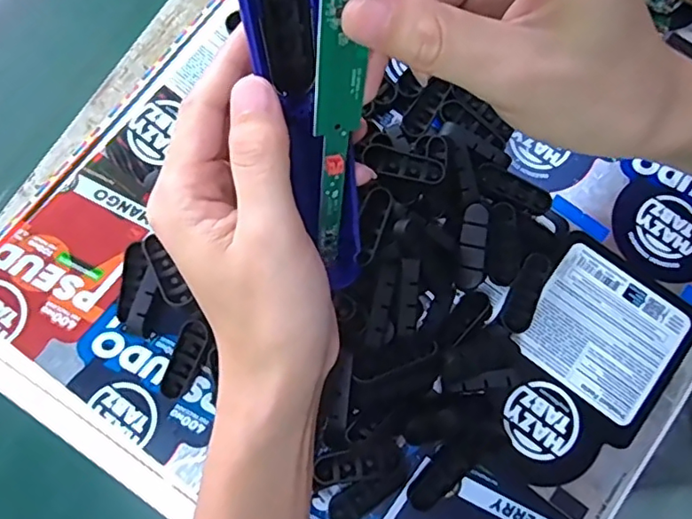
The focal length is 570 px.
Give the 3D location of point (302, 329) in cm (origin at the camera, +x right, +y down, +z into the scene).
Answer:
(-1.6, 2.6, 21.8)

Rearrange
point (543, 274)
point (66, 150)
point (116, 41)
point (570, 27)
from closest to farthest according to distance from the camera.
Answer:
point (570, 27) → point (543, 274) → point (66, 150) → point (116, 41)

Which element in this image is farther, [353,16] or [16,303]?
[16,303]

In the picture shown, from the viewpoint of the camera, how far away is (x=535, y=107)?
0.622 ft

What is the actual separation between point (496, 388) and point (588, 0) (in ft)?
0.69

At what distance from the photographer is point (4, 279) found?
0.34m

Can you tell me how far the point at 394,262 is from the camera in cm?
31.8

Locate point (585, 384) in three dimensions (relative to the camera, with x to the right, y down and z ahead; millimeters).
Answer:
(141, 73, 334)

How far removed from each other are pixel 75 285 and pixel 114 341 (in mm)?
40

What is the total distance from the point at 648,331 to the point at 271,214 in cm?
25.4

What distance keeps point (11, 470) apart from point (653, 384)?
0.37m

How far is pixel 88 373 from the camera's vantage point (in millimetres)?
336

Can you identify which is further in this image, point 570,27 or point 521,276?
point 521,276

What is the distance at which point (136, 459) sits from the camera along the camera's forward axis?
0.33 metres

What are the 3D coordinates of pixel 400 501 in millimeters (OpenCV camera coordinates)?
(31, 134, 321)

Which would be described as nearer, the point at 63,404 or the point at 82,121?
the point at 63,404

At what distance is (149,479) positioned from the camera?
330 mm

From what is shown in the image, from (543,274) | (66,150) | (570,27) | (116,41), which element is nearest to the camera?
(570,27)

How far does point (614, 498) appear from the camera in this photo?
32.2 centimetres

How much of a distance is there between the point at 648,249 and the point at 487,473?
169 mm

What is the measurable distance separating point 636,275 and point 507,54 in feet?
0.72

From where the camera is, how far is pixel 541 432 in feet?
1.08

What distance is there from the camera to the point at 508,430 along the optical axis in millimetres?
330
